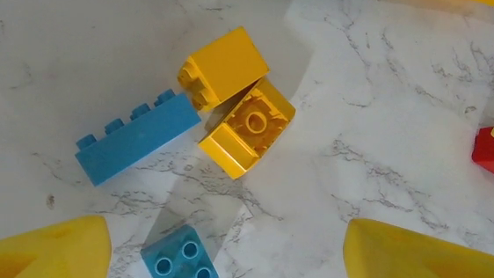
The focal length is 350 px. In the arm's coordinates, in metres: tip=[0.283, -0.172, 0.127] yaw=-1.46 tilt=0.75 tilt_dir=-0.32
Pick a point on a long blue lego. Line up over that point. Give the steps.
Long blue lego: pixel (137, 135)
Spot straight below the gripper: (157, 205)
Error right in the image ≈ -0.017 m
Error up in the image ≈ 0.037 m
Image right, in the arm's axes = (cos(yaw), sin(yaw)) = (cos(-1.46), sin(-1.46)) = (0.111, -0.994)
Image up, in the arm's axes = (-sin(yaw), cos(yaw)) = (0.994, 0.111)
Move = error right × image right + error up × image up = -0.017 × (0.111, -0.994) + 0.037 × (0.994, 0.111) = (0.035, 0.021) m
Goal = tip + move = (0.283, -0.172) + (0.035, 0.021) = (0.318, -0.151) m
Distance to move = √(0.035² + 0.021²) = 0.041 m
Lined up before moving (within 0.02 m)? 0.041 ≥ 0.02, so no
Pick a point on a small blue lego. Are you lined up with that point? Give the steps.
Small blue lego: pixel (179, 261)
Spot straight below the gripper: (157, 205)
Error right in the image ≈ 0.010 m
Error up in the image ≈ -0.029 m
Image right, in the arm's axes = (cos(yaw), sin(yaw)) = (cos(-1.46), sin(-1.46)) = (0.111, -0.994)
Image up, in the arm's axes = (-sin(yaw), cos(yaw)) = (0.994, 0.111)
Move = error right × image right + error up × image up = 0.010 × (0.111, -0.994) + (-0.029) × (0.994, 0.111) = (-0.028, -0.013) m
Goal = tip + move = (0.283, -0.172) + (-0.028, -0.013) = (0.255, -0.185) m
Distance to move = √((-0.028)² + (-0.013)²) = 0.031 m
Lined up (within 0.02 m)? 0.031 ≥ 0.02, so no
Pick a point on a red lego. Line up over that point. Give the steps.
Red lego: pixel (490, 154)
Spot straight below the gripper: (157, 205)
Error right in the image ≈ 0.270 m
Error up in the image ≈ 0.037 m
Image right, in the arm's axes = (cos(yaw), sin(yaw)) = (cos(-1.46), sin(-1.46)) = (0.111, -0.994)
Image up, in the arm's axes = (-sin(yaw), cos(yaw)) = (0.994, 0.111)
Move = error right × image right + error up × image up = 0.270 × (0.111, -0.994) + 0.037 × (0.994, 0.111) = (0.067, -0.264) m
Goal = tip + move = (0.283, -0.172) + (0.067, -0.264) = (0.350, -0.436) m
Distance to move = √(0.067² + (-0.264)²) = 0.272 m
Lined up before moving (within 0.02 m)? 0.272 ≥ 0.02, so no
